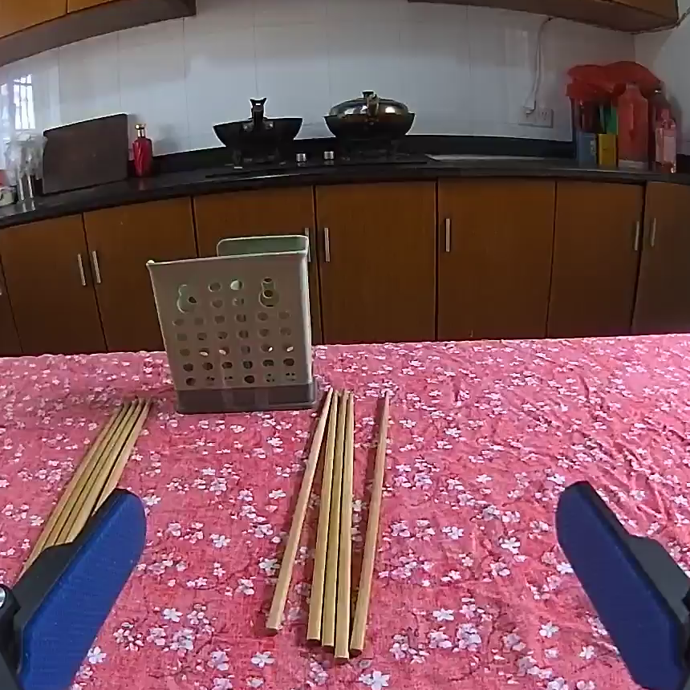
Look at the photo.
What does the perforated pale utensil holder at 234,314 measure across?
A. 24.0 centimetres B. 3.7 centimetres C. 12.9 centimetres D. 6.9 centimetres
C.

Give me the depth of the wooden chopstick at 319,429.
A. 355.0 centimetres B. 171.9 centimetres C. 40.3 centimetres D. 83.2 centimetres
C.

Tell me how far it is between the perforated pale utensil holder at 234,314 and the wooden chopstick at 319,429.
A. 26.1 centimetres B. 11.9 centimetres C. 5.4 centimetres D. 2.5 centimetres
B.

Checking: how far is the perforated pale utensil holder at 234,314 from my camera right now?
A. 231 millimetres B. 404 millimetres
B.

